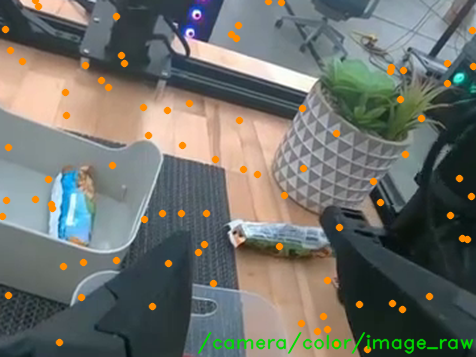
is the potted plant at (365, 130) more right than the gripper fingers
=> yes
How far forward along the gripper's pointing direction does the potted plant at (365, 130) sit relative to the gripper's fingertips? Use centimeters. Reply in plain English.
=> The along-axis distance from the fingertips to the potted plant at (365, 130) works out to 36.9 centimetres.
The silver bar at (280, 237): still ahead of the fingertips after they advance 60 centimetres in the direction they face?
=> no
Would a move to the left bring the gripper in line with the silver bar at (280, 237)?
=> no
